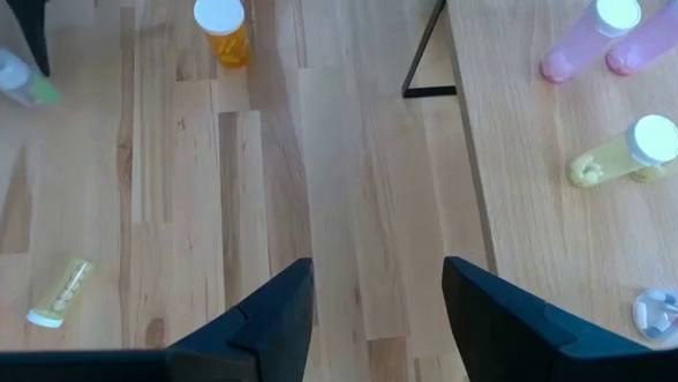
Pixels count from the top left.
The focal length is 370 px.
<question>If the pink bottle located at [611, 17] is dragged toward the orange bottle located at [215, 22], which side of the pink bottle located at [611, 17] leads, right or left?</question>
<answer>Left</answer>
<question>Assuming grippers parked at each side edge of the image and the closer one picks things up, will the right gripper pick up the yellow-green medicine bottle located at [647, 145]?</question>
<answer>Yes</answer>
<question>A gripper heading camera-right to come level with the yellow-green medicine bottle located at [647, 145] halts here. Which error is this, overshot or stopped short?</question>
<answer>Stopped short</answer>
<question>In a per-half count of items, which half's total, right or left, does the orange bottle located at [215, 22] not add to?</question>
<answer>Right</answer>
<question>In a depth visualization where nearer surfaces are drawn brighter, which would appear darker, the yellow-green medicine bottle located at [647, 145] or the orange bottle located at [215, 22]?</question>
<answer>The orange bottle</answer>
